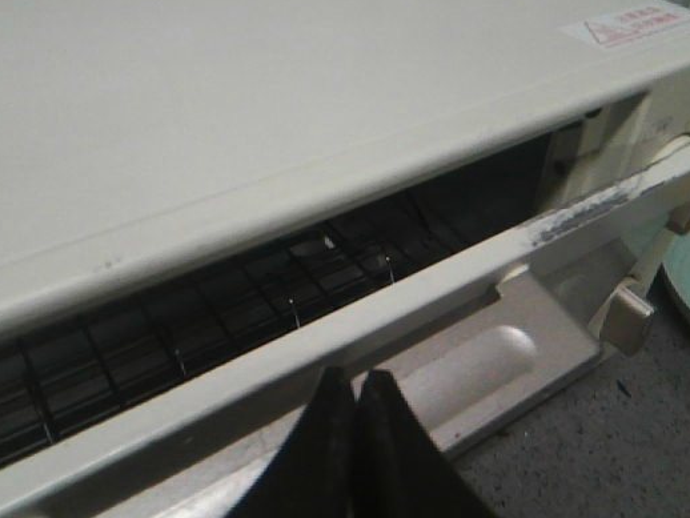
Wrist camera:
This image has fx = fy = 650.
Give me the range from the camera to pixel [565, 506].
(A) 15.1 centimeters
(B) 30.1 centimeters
(B) 30.1 centimeters

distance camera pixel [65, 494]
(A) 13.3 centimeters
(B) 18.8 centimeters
(A) 13.3 centimeters

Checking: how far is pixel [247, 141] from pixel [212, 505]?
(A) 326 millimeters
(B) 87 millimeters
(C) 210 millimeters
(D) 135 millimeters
(B) 87 millimeters

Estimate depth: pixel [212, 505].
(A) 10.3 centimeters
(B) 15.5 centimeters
(B) 15.5 centimeters

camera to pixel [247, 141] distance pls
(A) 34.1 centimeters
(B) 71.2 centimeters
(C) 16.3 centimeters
(C) 16.3 centimeters

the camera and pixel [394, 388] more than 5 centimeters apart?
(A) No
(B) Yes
(B) Yes

